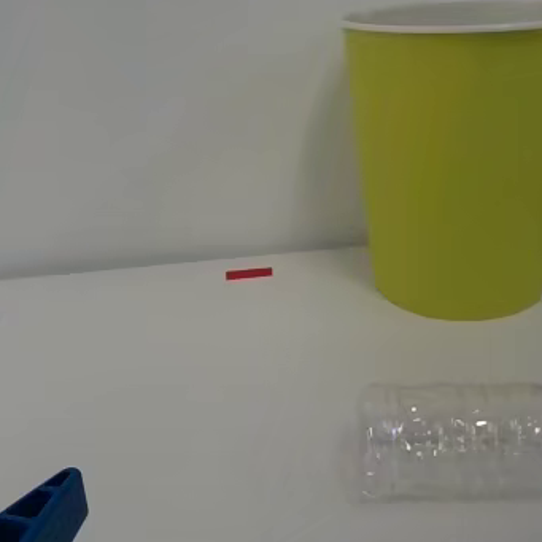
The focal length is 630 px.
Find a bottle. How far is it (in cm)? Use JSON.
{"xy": [515, 439], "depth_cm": 34.1}
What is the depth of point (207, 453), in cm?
39.9
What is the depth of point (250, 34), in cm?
55.8
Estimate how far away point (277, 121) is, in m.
0.60
